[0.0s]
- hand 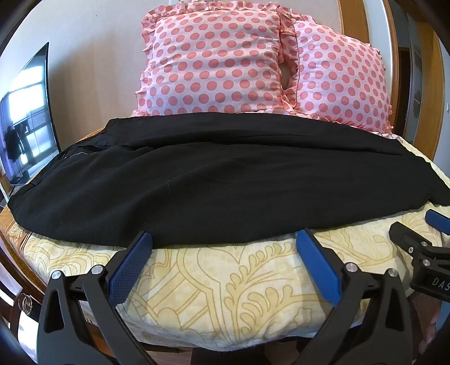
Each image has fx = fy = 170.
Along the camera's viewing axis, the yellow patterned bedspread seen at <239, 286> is 81 millimeters out.
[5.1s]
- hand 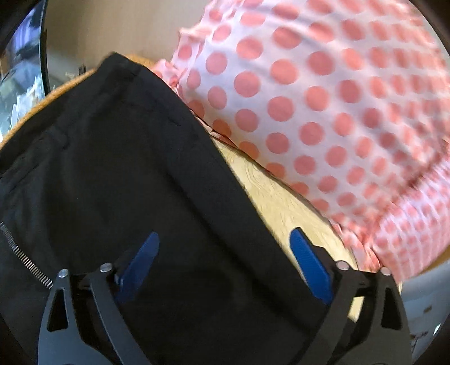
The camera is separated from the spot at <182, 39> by 178 millimeters.
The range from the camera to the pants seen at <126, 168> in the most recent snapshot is 154 millimeters.
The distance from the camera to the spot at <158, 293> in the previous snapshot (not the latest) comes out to 75 millimeters.
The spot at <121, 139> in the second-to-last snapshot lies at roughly 267 millimeters from the camera.
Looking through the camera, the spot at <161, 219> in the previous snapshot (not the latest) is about 116 millimeters away.
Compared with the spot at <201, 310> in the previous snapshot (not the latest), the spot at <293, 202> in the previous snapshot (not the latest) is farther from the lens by 64 millimeters.
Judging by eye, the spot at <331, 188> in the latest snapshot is 192 millimeters from the camera.
